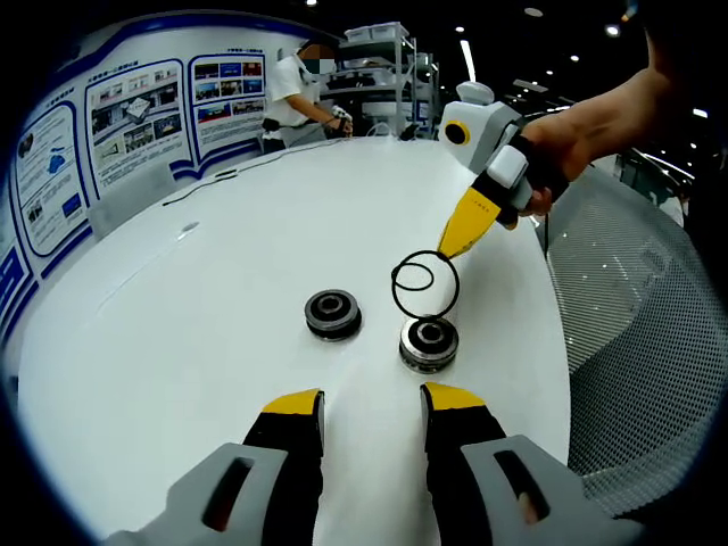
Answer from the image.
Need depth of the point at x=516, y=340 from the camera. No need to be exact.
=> Roughly 0.17 m from the viewpoint.
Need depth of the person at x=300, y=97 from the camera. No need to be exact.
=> Roughly 1.09 m from the viewpoint.
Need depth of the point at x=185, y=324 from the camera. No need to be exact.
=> Roughly 0.19 m from the viewpoint.
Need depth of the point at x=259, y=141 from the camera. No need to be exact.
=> Roughly 2.13 m from the viewpoint.
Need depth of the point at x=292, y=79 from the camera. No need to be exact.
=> Roughly 1.01 m from the viewpoint.
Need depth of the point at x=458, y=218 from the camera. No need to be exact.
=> Roughly 0.14 m from the viewpoint.
